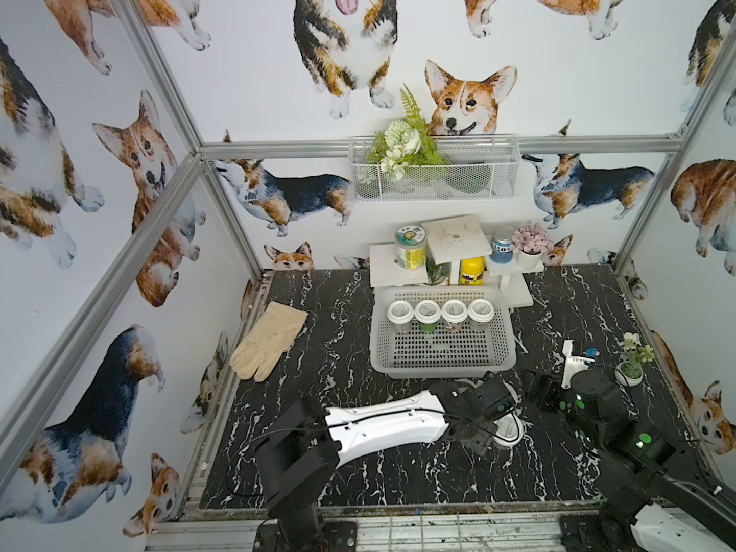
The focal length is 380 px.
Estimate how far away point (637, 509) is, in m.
0.65
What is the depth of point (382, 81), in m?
0.85
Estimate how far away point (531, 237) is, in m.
0.94
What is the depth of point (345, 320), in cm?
111.6
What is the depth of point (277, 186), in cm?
103.6
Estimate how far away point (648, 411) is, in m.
0.93
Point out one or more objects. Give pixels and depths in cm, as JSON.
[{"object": "white plastic perforated basket", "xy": [417, 332], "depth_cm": 106.6}, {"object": "aluminium frame rail front", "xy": [167, 547], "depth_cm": 76.2}, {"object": "yellow sunflower seed can", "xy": [411, 239], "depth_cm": 96.7}, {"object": "small white potted flower", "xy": [631, 370], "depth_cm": 93.7}, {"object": "beige work glove", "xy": [266, 340], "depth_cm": 106.2}, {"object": "artificial green fern flowers", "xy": [409, 142], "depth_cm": 78.3}]
